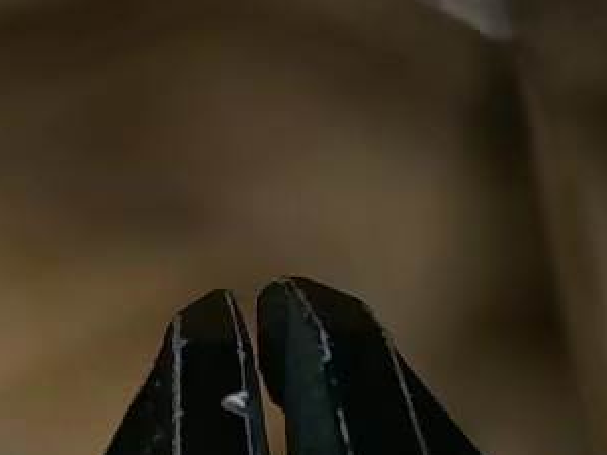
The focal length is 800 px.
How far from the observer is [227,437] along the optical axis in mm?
68

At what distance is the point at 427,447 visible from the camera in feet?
0.231

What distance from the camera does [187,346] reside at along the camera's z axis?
77 millimetres

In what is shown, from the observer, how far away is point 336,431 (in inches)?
2.73

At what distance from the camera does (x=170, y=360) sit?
7.5 cm
